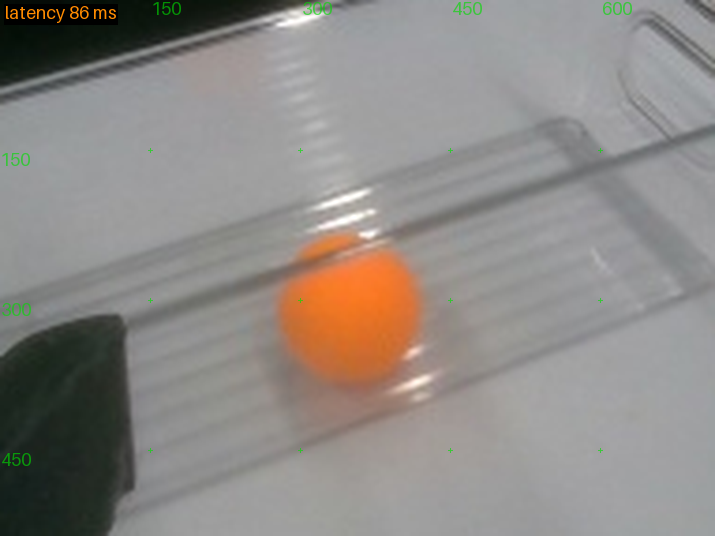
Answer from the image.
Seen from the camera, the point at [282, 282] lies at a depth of 7.1 inches.
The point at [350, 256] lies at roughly 7.1 inches from the camera.
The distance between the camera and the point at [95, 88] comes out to 9.1 inches.
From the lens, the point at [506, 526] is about 8.2 inches away.
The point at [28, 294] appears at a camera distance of 10.5 inches.
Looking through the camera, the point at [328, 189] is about 11.6 inches away.
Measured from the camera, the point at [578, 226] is 8.2 inches away.
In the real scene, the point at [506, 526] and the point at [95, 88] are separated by 6.5 inches, point to point.
